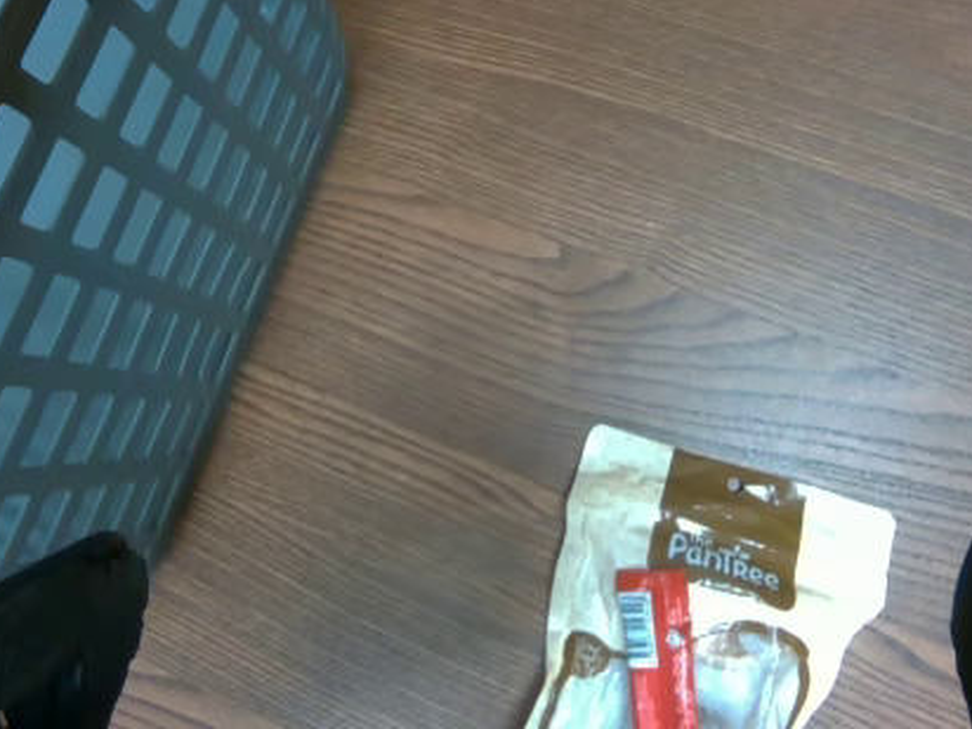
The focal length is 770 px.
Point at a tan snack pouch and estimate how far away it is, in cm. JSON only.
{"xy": [725, 562], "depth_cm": 36.0}
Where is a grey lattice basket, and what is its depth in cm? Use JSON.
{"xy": [27, 279], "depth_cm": 21.6}
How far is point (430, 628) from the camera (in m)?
0.387
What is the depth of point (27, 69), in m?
0.197
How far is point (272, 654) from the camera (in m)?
0.391
